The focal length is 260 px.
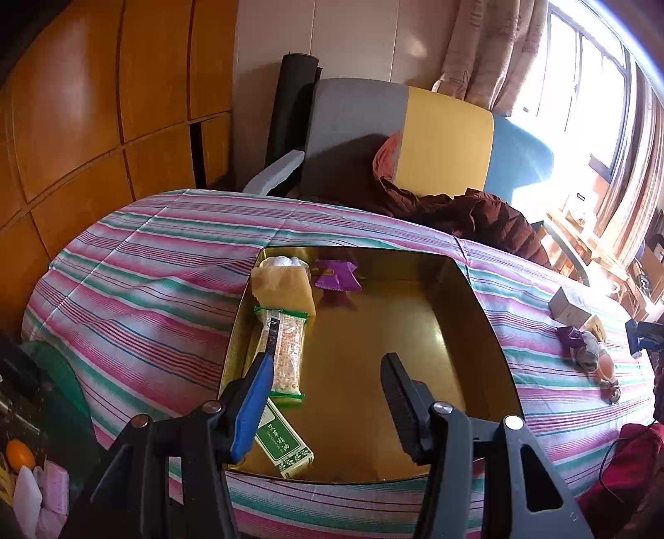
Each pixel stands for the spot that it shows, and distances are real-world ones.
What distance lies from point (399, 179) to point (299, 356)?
89.3 centimetres

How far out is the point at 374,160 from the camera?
2.432ft

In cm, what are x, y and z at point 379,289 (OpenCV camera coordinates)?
(7.6, -0.1, 35.9)

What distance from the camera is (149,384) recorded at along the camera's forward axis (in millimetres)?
221

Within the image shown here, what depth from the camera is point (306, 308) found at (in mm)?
295

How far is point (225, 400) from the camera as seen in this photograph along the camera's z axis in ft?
0.261

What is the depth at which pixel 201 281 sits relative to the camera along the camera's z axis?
0.345 meters

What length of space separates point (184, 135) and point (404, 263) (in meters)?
1.032

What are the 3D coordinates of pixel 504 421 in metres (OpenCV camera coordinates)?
(0.059, 0.044, 0.061)

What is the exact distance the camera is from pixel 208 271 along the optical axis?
35.8 centimetres

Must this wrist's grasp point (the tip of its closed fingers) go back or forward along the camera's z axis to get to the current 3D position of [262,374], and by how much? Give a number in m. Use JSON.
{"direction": "back", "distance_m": 0.030}

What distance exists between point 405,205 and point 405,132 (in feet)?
1.266

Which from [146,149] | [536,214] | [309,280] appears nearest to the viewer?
[309,280]

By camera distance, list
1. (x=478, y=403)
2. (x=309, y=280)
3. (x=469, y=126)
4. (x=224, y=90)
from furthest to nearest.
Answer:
(x=224, y=90) → (x=469, y=126) → (x=309, y=280) → (x=478, y=403)

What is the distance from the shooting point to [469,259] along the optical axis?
43.9cm

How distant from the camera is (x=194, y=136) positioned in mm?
869

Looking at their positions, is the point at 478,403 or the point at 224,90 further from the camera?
the point at 224,90

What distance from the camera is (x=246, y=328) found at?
259mm

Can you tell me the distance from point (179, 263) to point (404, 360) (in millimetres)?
371

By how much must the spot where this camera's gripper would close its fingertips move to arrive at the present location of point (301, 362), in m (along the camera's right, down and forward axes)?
(-0.026, 0.044, 0.137)

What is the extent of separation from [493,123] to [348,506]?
1.232 metres

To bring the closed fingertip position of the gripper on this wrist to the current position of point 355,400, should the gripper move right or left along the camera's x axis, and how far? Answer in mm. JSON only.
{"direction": "right", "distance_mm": 30}

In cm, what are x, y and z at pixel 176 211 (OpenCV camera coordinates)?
(-35.2, -18.5, 50.5)

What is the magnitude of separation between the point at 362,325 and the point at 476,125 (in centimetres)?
99.5

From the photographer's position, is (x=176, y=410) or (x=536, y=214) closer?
(x=176, y=410)

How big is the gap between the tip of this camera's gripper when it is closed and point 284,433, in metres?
0.100
